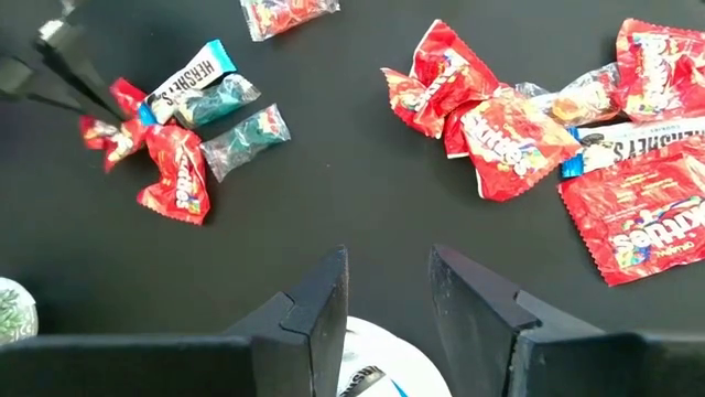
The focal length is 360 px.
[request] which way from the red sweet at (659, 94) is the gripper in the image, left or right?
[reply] left
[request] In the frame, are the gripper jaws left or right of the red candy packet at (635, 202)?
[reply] left
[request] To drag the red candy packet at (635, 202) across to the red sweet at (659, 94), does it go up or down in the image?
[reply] up
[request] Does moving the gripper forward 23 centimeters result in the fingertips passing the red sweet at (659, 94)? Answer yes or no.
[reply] yes
